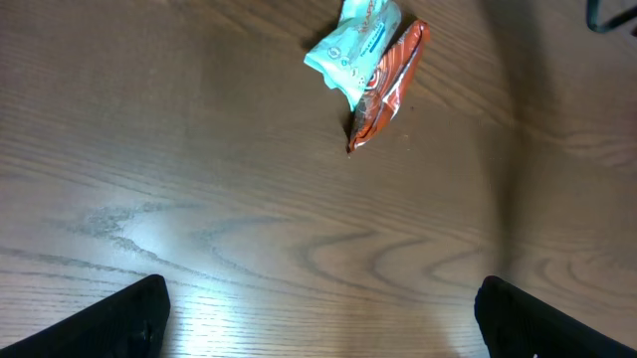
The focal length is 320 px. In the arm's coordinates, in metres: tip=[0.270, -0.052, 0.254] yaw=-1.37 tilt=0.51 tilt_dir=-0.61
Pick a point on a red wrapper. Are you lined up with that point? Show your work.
Red wrapper: pixel (379, 104)
Going straight down, the gripper lands at: (223, 184)
Error right in the image ≈ 0.169 m
Error up in the image ≈ 0.088 m
Image right, in the arm's axes = (cos(yaw), sin(yaw)) = (cos(-1.37), sin(-1.37)) = (0.199, -0.980)
Image up, in the arm's axes = (-sin(yaw), cos(yaw)) = (0.980, 0.199)
Move = error right × image right + error up × image up = 0.169 × (0.199, -0.980) + 0.088 × (0.980, 0.199) = (0.120, -0.148) m
New position = tip + move = (0.270, -0.052) + (0.120, -0.148) = (0.390, -0.200) m
Length of the move = √(0.120² + (-0.148)²) = 0.191 m
Lined up (within 0.02 m)? 0.191 ≥ 0.02, so no
